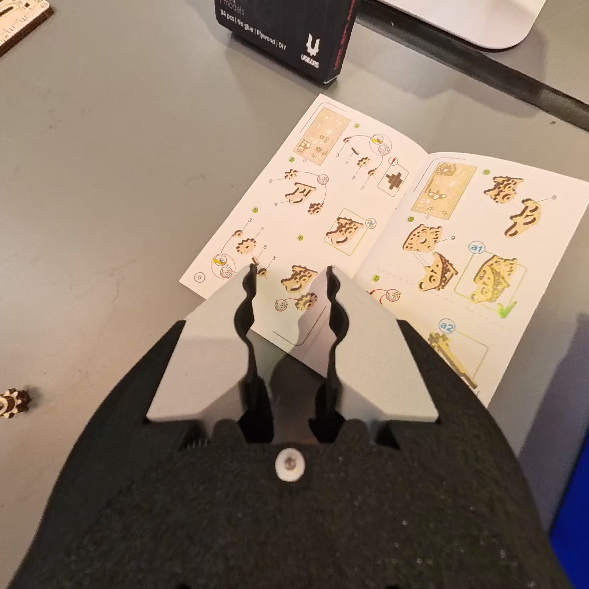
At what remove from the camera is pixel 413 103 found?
178 millimetres

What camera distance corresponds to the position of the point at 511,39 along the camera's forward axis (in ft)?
0.61

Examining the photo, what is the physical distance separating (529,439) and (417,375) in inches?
5.07

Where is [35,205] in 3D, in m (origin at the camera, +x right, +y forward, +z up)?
(-0.169, 0.161, 0.058)

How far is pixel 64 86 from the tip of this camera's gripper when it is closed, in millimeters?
214

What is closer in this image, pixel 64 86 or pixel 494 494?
pixel 494 494

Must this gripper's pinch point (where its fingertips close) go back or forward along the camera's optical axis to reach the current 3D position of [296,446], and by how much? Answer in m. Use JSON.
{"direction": "back", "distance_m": 0.100}

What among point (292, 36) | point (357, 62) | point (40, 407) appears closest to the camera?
point (40, 407)

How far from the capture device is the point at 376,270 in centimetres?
15.3

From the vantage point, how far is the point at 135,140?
17.1cm

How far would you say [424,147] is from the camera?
0.17 meters

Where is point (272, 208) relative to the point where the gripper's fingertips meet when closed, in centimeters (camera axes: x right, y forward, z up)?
(-1.4, 1.1, 4.2)

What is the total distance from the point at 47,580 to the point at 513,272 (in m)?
0.21

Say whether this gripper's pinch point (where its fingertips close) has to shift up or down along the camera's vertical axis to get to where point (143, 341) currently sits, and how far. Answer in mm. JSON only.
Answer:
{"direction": "down", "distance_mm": 43}

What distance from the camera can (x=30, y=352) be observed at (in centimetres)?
14.4

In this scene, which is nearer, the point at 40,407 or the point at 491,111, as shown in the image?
the point at 40,407

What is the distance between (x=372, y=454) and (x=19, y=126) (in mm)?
283

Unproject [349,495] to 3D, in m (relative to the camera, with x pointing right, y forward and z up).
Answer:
(0.010, 0.045, -0.037)

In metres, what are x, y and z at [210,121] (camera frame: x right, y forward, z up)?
(-0.059, 0.174, 0.122)

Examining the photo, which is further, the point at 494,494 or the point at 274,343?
the point at 274,343

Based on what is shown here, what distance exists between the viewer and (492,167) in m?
0.17

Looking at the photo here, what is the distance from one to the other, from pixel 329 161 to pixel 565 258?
0.538 ft

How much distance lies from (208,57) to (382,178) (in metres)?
0.16

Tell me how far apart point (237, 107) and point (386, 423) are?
0.21m

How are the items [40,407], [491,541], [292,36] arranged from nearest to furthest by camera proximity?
[491,541] < [40,407] < [292,36]

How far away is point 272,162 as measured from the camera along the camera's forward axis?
0.17 meters

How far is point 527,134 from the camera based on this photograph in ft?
0.57
